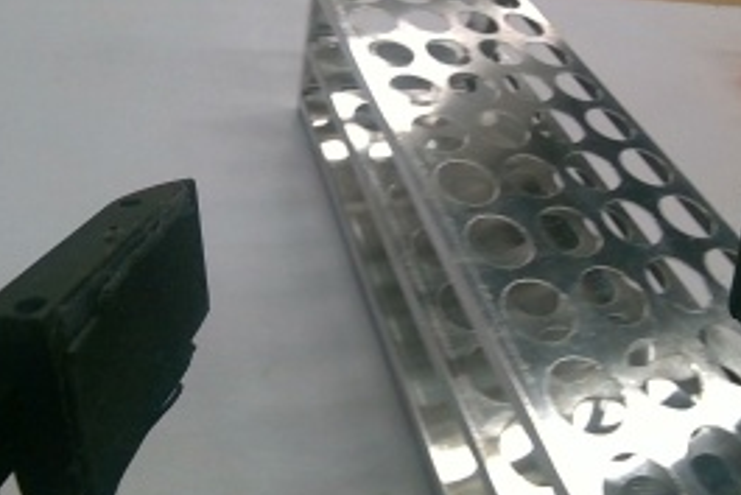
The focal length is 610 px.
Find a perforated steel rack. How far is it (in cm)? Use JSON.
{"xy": [613, 418], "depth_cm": 13.3}
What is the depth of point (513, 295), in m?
0.153
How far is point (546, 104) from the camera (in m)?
0.221
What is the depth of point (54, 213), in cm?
22.9
